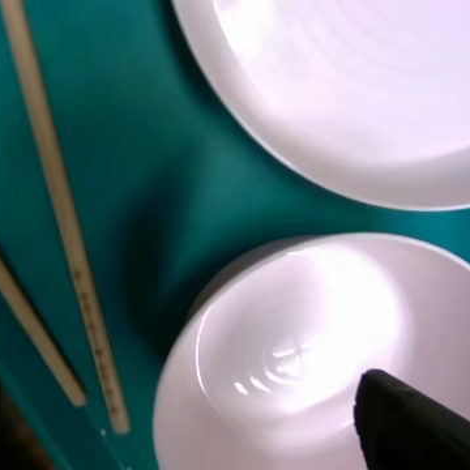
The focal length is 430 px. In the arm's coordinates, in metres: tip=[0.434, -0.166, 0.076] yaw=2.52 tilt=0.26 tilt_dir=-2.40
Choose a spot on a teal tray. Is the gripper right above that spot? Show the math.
Teal tray: at (153, 158)
Going straight down, the gripper lands at: (167, 284)
Gap right in the picture ~ -0.006 m
Gap up in the picture ~ 0.049 m
Picture right, in the arm's axes = (cos(yaw), sin(yaw)) = (cos(2.52), sin(2.52)) = (-0.813, 0.582)
Picture up, in the arm's axes = (-sin(yaw), cos(yaw)) = (-0.582, -0.813)
Move = gap right * picture right + gap up * picture up = -0.006 * (-0.813, 0.582) + 0.049 * (-0.582, -0.813) = (-0.024, -0.043) m
Target = tip + move = (0.434, -0.166) + (-0.024, -0.043) = (0.410, -0.209) m
Distance to move = sqrt((-0.024)**2 + (-0.043)**2) = 0.049 m
Lined up (within 0.02 m)? 0.049 >= 0.02, so no
